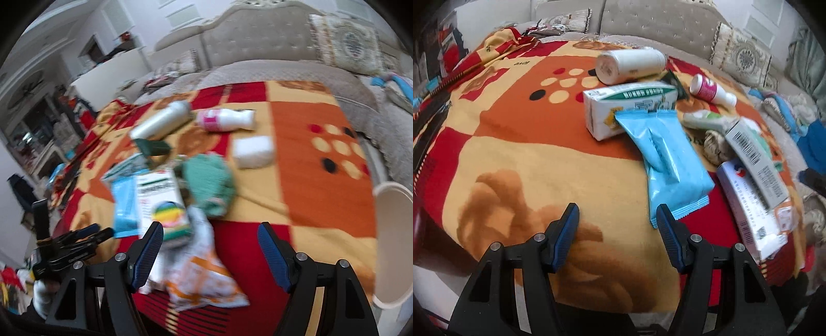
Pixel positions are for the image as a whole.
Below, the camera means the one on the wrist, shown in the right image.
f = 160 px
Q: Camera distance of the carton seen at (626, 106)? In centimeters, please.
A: 15.2 centimeters
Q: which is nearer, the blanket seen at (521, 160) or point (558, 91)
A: The blanket seen at (521, 160)
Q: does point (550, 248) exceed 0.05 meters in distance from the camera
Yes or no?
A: Yes
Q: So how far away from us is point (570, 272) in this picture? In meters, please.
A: 0.101 meters
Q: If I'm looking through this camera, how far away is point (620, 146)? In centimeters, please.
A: 17.7 centimeters
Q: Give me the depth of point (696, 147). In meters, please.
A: 0.197 meters
